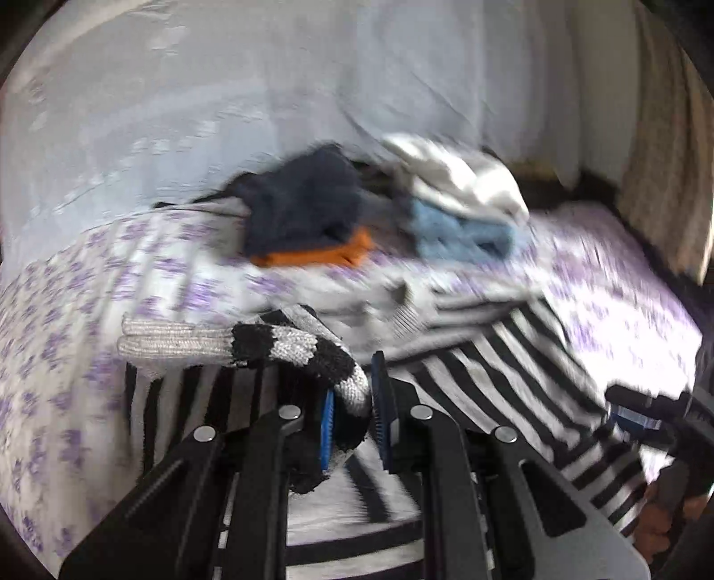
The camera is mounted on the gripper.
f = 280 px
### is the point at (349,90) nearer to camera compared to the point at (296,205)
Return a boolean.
false

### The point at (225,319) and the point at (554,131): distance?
I'd say 912 mm.

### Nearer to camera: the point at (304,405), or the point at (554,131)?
I'd say the point at (304,405).

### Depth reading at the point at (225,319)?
Its depth is about 271 mm.

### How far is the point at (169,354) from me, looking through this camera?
79 mm or so.

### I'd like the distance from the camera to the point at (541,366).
207 mm, roughly.

